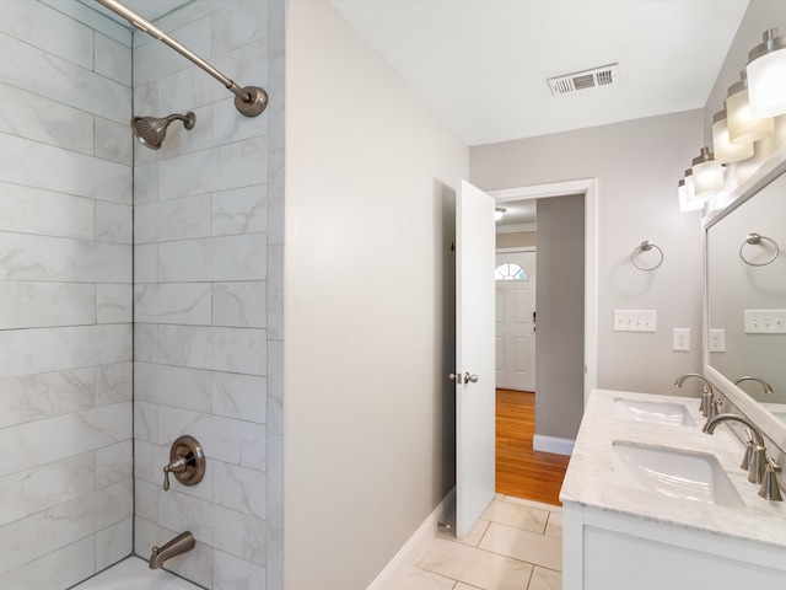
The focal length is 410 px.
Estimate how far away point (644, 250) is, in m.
2.406
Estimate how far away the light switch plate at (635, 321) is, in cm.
243.9
